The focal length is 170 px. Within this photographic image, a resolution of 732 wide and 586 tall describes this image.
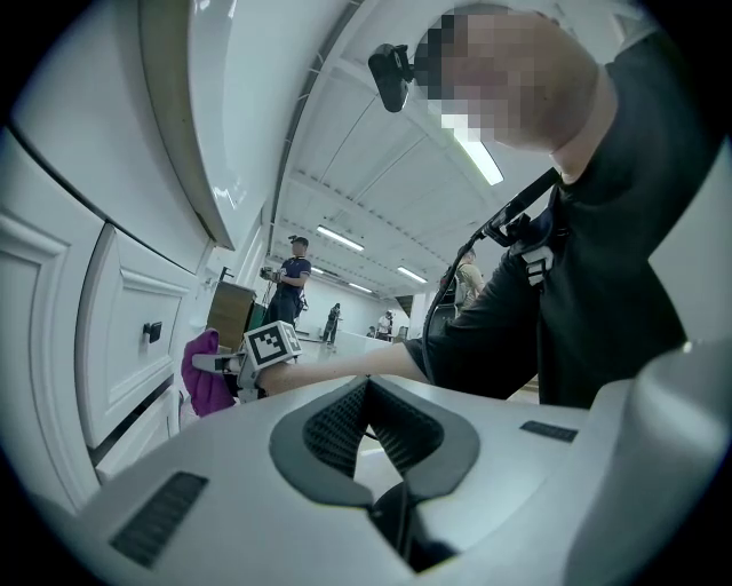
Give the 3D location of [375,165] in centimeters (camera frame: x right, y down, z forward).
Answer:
(14.1, -192.7, 226.5)

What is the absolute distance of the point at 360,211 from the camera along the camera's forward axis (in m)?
3.228

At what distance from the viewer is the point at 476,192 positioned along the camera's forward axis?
2.206 meters

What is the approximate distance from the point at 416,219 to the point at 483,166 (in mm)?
1814

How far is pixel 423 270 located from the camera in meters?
5.278

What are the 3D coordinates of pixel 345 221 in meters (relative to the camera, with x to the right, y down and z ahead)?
(-0.472, -1.641, 3.800)

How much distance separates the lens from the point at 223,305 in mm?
1302

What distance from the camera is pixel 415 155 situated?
1.936 meters

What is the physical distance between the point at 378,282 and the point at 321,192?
3416mm

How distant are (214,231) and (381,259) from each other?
493.5 centimetres

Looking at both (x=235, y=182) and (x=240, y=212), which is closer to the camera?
(x=235, y=182)

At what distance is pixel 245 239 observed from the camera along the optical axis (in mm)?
2272

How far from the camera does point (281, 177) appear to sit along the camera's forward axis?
2.591 meters

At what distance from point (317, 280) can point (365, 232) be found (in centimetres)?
210.7

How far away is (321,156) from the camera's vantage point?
2228 mm

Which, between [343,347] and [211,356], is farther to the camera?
[343,347]

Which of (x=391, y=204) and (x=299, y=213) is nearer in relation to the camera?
(x=391, y=204)
